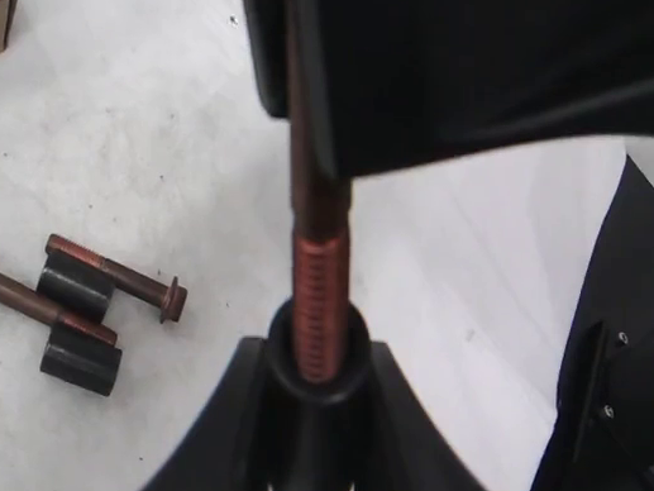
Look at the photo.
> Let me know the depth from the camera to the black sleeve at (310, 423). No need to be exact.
4 inches
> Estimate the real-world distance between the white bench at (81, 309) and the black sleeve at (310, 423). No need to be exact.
7 inches
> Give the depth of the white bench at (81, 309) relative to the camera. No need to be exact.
10 inches
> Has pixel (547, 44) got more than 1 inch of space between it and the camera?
yep
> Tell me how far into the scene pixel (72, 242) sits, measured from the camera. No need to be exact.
10 inches
